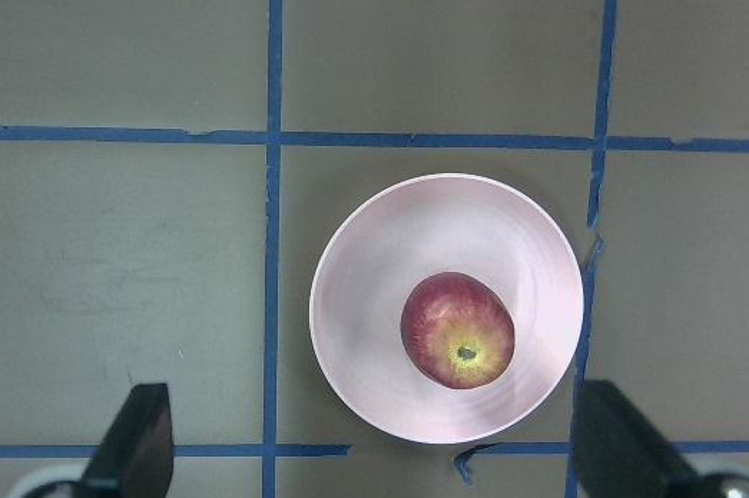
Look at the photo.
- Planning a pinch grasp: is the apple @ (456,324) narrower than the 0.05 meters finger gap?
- no
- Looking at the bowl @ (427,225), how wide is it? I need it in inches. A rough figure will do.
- about 8 inches
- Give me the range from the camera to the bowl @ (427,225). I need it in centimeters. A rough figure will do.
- about 49 centimeters
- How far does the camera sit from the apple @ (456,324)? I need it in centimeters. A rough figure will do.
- about 42 centimeters
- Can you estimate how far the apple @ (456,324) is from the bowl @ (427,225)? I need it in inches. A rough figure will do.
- about 3 inches
